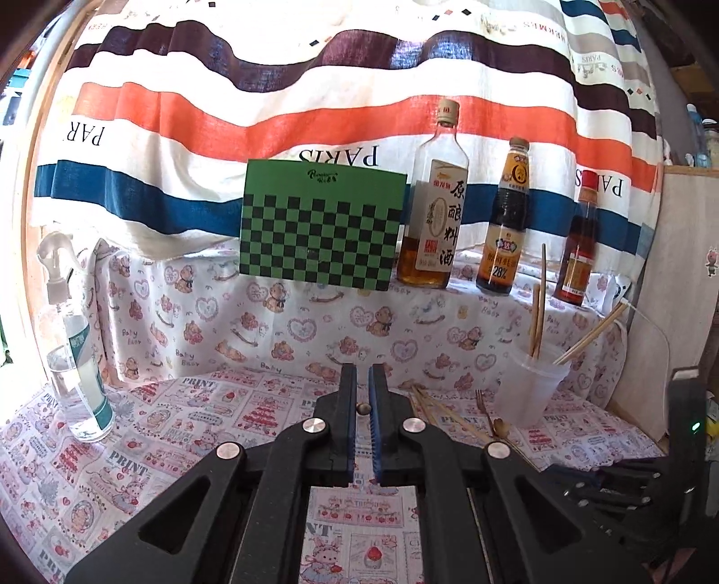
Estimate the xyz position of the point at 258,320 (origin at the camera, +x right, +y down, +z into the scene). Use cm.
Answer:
(-12.9, 2.7, 33.8)

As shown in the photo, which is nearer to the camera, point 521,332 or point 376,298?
point 376,298

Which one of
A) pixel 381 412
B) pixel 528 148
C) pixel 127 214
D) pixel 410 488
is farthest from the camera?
pixel 528 148

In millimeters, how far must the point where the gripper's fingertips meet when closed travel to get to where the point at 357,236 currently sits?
187

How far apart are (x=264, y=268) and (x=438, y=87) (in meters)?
0.35

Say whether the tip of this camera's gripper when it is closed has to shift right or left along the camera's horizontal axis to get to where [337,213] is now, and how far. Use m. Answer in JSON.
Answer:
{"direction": "left", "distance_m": 0.021}

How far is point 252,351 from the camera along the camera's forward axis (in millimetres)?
347

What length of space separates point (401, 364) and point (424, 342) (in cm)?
4.2

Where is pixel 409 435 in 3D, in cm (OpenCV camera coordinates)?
(1.5, 4.0, 7.4)

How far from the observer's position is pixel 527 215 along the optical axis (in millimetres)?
351

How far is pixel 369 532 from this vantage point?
161 mm

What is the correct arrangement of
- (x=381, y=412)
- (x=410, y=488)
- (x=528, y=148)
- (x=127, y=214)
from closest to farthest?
(x=381, y=412), (x=410, y=488), (x=127, y=214), (x=528, y=148)

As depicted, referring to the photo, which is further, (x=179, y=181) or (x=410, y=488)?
(x=179, y=181)

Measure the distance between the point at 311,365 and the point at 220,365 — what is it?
136mm

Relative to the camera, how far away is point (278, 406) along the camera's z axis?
0.988 ft

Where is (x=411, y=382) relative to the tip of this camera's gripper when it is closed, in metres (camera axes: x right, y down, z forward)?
(0.075, 0.081, 0.240)

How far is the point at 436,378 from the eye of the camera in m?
0.37

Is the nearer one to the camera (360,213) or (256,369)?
(360,213)

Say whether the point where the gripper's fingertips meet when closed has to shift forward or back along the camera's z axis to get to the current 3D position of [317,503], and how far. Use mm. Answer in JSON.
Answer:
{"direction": "forward", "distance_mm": 53}

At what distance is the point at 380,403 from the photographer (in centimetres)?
9.2

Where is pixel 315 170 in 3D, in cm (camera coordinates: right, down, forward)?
(-4.4, -13.4, 26.0)

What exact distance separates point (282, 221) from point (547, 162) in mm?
384

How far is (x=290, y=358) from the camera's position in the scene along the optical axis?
34.8 centimetres

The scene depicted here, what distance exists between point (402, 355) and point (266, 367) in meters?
0.18

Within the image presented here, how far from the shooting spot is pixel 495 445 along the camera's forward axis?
6.4cm

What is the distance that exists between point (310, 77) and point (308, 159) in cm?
13.4

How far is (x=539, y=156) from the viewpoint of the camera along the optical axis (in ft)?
1.01
